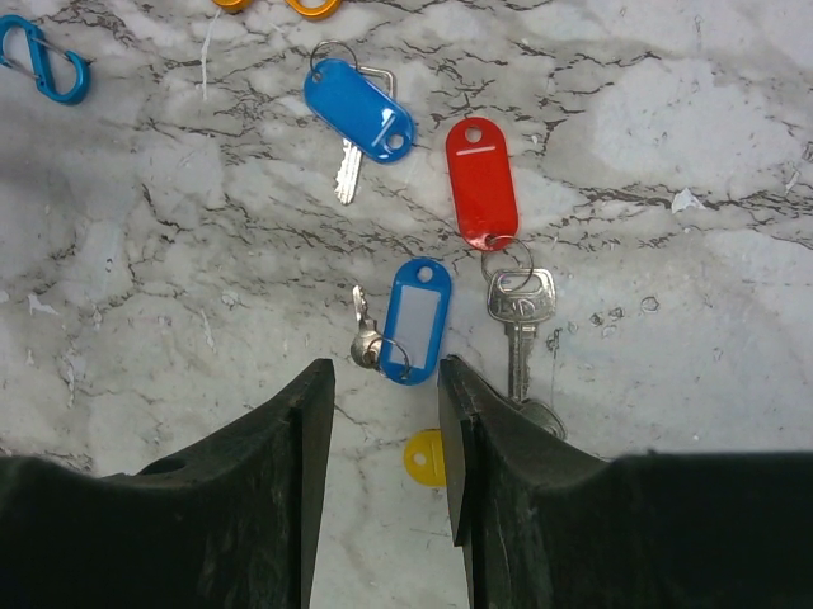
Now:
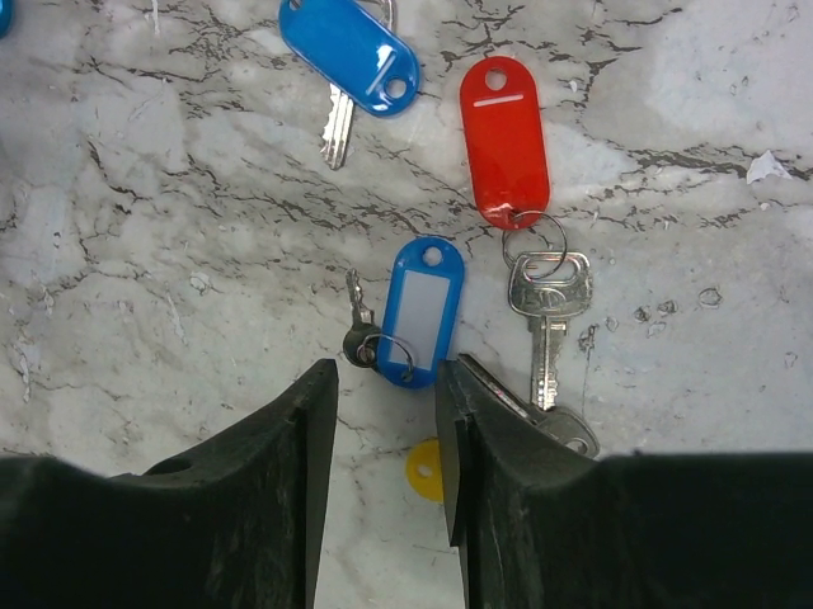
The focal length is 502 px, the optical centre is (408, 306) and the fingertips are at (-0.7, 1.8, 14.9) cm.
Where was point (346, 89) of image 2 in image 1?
[356, 142]
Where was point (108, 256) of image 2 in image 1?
[152, 278]
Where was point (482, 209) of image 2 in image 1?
[464, 236]
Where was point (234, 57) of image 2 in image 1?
[266, 118]
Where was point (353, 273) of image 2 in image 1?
[359, 289]
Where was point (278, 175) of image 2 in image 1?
[299, 210]
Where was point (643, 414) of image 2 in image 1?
[602, 404]
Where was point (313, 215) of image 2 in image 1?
[327, 241]
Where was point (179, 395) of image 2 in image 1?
[207, 397]
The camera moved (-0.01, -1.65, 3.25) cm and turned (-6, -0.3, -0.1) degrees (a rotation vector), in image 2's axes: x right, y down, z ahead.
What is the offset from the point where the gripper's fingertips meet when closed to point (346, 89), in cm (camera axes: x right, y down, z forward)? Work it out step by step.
Match in image 1: (356, 142)
Lens distortion: small
Corrected for the turn = (356, 142) rotated by (6, 0.3, 0.1) degrees = (357, 82)
Parallax in x = 357 - 346 = 11 px
Pixels from centre = 357 - 408 = -51 px
Depth = (focal length * move right - pixels from centre * move ahead) / parallax = (502 * (-0.01) - (-51) * 3.25) / 11 = (-5.02 - (-165.75)) / 11 = 160.73 / 11 = 14.6 cm
Right of the camera = (x - centre x) * depth / focal length = (346 - 408) * 14.6 / 502 = -1.8 cm
Down from the camera = (y - centre y) * depth / focal length = (89 - 306) * 14.6 / 502 = -6.3 cm
Offset = (right, down, depth) - fingertips = (-1.8, -6.3, 14.6) - (-0.7, 1.8, 14.9) = (-1.1, -8.1, -0.3) cm
If I closed now, would that point be between the fingertips? no
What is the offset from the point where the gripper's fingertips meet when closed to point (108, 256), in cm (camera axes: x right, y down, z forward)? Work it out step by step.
Match in image 1: (152, 278)
Lens distortion: small
Corrected for the turn = (152, 278) rotated by (6, 0.3, 0.1) degrees = (152, 224)
Parallax in x = 152 - 108 = 44 px
Pixels from centre = 152 - 408 = -256 px
Depth = (focal length * move right - pixels from centre * move ahead) / parallax = (502 * (-0.01) - (-256) * 3.25) / 44 = (-5.02 - (-832)) / 44 = 826.98 / 44 = 18.8 cm
Right of the camera ~ -11.4 cm
Down from the camera ~ -1.9 cm
Offset = (right, down, depth) - fingertips = (-11.4, -1.9, 18.8) - (-0.7, 1.8, 14.9) = (-10.7, -3.7, 3.9) cm
If I closed now, would that point be between the fingertips? no
